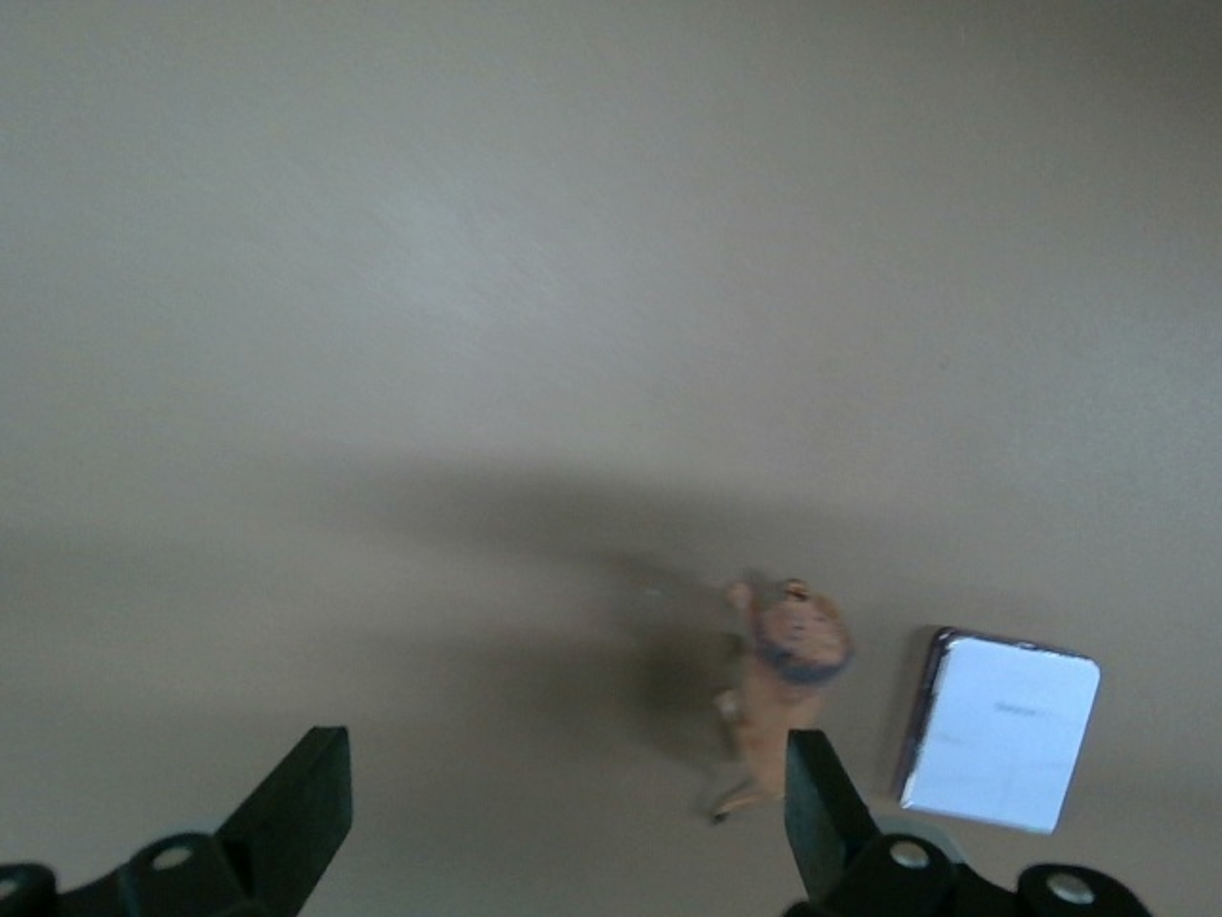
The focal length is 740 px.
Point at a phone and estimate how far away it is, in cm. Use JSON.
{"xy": [995, 736], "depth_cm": 34.0}
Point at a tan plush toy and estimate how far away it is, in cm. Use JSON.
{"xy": [799, 648], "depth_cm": 26.1}
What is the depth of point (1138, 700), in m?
0.357
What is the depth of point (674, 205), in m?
0.308
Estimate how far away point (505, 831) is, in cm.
33.6
